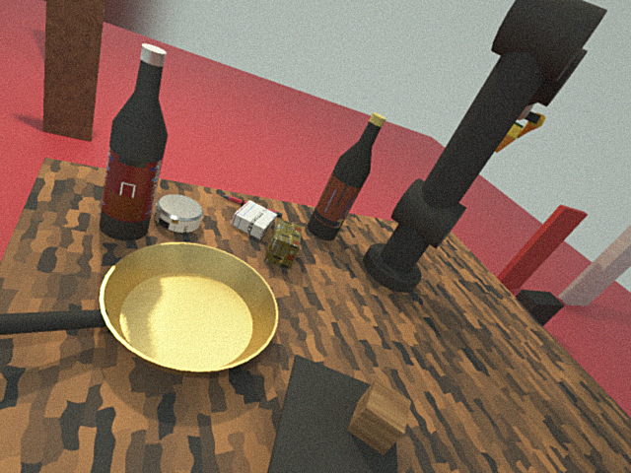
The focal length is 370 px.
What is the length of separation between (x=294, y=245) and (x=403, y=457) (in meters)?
0.381

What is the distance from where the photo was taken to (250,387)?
0.496m

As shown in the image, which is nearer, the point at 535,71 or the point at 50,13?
the point at 535,71

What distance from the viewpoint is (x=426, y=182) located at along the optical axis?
75.0 centimetres

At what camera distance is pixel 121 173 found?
21.69 inches

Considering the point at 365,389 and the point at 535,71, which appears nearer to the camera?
the point at 365,389

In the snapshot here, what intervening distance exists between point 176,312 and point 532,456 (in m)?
0.605

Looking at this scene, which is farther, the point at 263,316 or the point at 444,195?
the point at 444,195

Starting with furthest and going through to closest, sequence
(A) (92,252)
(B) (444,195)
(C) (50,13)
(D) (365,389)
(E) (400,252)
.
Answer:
(C) (50,13) → (E) (400,252) → (B) (444,195) → (A) (92,252) → (D) (365,389)

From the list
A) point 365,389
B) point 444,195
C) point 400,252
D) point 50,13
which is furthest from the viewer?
point 50,13

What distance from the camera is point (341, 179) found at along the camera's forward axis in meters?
0.803

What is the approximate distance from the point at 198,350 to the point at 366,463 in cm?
25.3

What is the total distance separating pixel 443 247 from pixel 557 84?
0.563m

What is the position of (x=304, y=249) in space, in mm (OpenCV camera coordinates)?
(-25, 29, 814)

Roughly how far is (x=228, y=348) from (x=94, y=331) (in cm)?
17.0

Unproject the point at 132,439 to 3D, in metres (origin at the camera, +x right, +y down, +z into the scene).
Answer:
(-0.193, 0.215, 0.392)

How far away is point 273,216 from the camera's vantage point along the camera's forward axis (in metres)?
0.818

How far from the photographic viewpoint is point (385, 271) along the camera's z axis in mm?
810

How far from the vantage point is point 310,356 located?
58.0cm

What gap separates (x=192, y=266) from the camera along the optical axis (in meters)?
0.615

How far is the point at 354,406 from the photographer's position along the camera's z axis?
1.516ft

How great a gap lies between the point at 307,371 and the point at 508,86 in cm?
54.3

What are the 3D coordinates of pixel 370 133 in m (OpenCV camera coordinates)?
(0.113, -0.213, 0.767)
